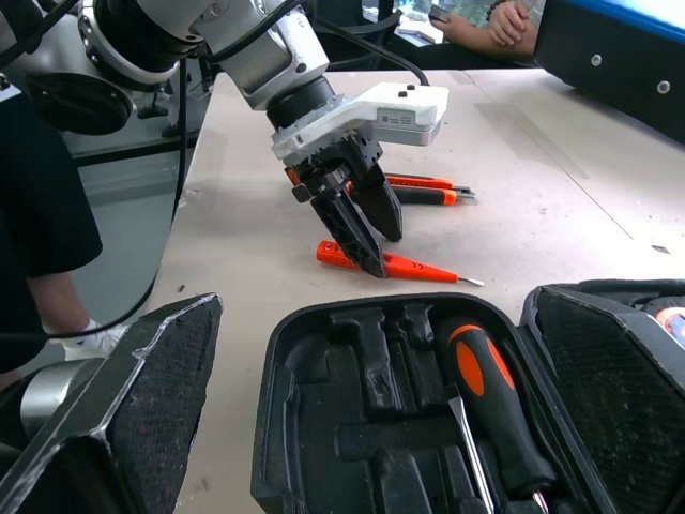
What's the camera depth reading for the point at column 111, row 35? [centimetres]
roughly 26.3 centimeters

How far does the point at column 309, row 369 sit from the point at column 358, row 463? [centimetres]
roughly 5.5 centimeters

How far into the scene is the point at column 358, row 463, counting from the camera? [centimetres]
roughly 19.7 centimeters

